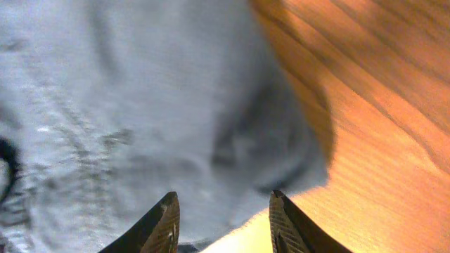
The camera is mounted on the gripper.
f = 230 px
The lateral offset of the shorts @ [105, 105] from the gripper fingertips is 9.0 cm to the left.
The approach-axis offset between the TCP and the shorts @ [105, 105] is 9.2 cm.
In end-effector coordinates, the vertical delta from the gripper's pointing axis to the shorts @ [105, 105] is 1.3 cm up.
